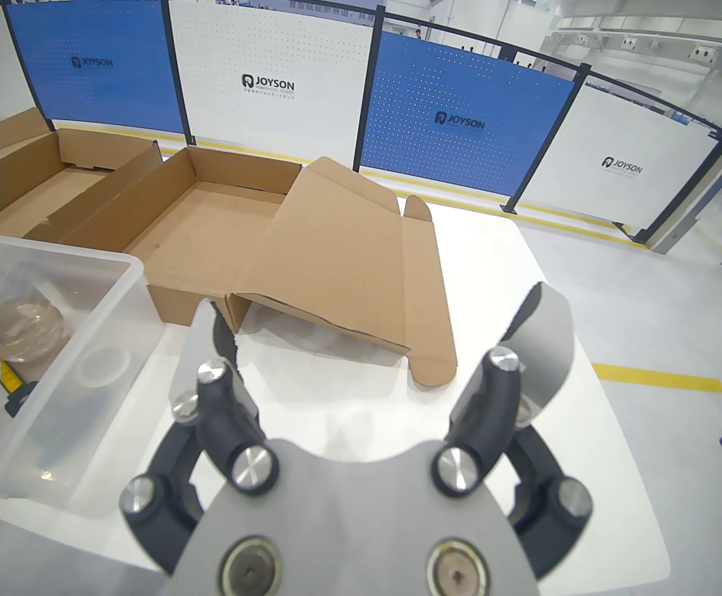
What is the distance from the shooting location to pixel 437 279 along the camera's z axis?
422 mm

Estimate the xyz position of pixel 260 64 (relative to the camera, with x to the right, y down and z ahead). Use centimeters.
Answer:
(-72.5, -162.0, 188.9)

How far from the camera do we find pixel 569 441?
28.3 cm

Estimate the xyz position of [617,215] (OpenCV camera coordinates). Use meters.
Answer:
(2.361, -0.654, 2.351)

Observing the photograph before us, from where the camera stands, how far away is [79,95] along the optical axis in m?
2.07

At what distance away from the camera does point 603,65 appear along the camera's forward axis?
2383mm

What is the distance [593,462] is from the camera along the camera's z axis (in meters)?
0.27

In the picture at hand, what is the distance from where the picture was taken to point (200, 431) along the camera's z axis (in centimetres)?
6.9

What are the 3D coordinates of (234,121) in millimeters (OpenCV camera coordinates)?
(-1046, -1372, 2187)

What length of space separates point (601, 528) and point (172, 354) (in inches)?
18.12

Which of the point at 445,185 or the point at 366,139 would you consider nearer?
the point at 366,139

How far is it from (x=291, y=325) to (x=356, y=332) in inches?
3.67

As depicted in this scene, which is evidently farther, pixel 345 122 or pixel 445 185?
pixel 445 185

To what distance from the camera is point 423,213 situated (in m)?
0.53

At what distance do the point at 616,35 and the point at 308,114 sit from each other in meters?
3.07

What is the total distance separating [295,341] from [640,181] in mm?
3174

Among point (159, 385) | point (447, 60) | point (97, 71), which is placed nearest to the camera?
point (159, 385)

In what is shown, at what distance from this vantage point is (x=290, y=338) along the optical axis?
31.6 centimetres

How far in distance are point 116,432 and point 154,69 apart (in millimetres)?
2842

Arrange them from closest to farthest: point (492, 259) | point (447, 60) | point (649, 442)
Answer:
point (492, 259) < point (649, 442) < point (447, 60)

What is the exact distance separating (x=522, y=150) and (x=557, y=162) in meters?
0.31

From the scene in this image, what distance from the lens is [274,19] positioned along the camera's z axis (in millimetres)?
1701

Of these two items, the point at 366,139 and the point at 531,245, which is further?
the point at 366,139
